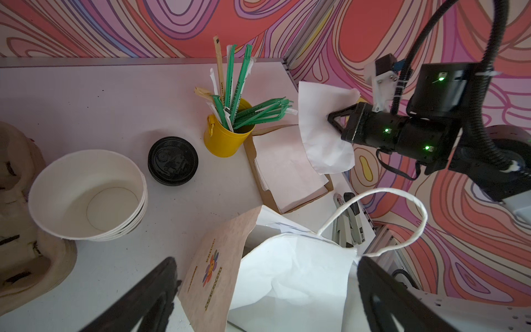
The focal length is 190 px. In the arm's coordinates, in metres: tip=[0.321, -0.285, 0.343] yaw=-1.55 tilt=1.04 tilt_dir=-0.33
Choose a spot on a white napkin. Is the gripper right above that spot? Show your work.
White napkin: pixel (321, 143)
Where the gripper would land: (179, 266)
Error right in the picture ≈ 0.199 m
Error up in the picture ≈ 0.203 m
Picture right, in the arm's axes = (cos(yaw), sin(yaw)) = (cos(-1.55), sin(-1.55)) = (0.021, -1.000)
Picture up, in the arm's axes = (-sin(yaw), cos(yaw)) = (1.000, 0.021)
Move = error right * picture right + error up * picture up = 0.199 * (0.021, -1.000) + 0.203 * (1.000, 0.021) = (0.207, -0.195) m
Goal = tip + move = (0.321, -0.285) + (0.207, -0.195) = (0.528, -0.480) m
Distance to move = sqrt(0.207^2 + (-0.195)^2) = 0.284 m
Lined up (within 0.02 m)? 0.284 >= 0.02, so no
